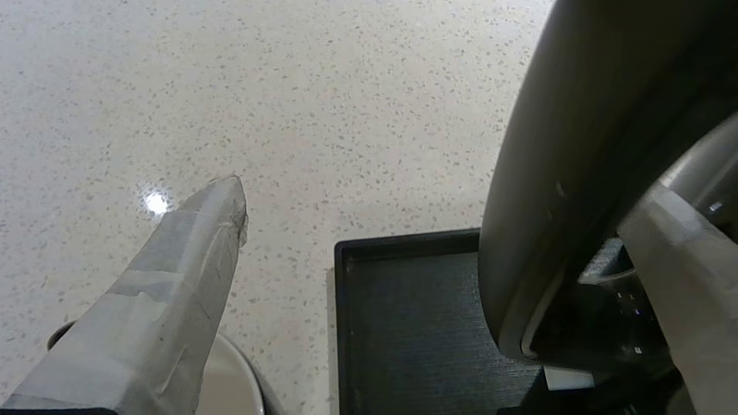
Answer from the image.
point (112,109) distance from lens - 39.3 cm
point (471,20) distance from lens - 43.0 cm
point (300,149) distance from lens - 36.2 cm
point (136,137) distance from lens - 37.5 cm
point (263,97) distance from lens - 39.1 cm
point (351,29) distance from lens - 43.1 cm
